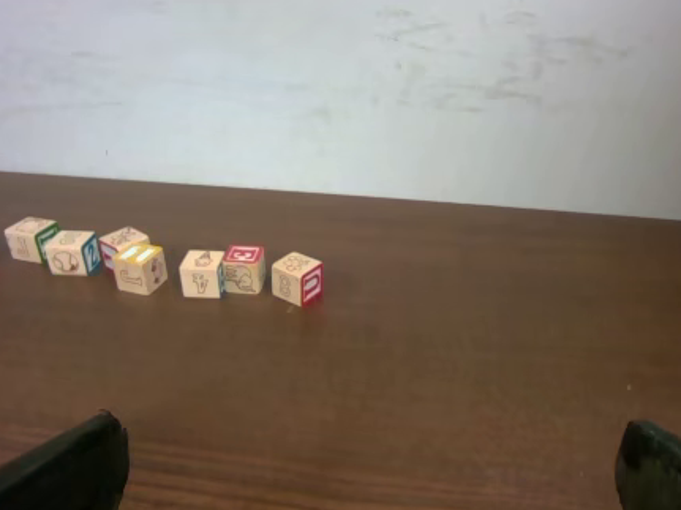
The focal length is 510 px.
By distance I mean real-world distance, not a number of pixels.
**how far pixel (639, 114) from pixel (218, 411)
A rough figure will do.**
521 mm.

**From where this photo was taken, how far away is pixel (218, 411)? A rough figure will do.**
328 mm.

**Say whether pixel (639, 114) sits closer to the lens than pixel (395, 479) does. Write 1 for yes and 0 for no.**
0

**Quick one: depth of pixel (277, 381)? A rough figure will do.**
352 mm.

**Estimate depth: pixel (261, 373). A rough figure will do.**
358 mm.

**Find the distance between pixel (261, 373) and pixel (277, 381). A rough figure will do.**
14 mm.

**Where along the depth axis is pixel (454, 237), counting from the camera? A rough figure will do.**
543 mm.

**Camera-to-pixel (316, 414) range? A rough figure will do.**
327 mm.

